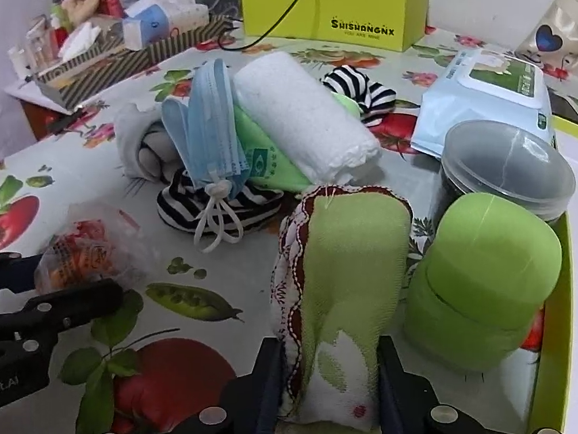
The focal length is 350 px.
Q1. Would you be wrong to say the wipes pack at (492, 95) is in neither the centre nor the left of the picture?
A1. no

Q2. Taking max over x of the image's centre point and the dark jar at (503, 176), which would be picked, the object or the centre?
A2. the object

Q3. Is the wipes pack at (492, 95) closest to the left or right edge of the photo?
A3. right

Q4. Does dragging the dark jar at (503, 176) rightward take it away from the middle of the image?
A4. yes

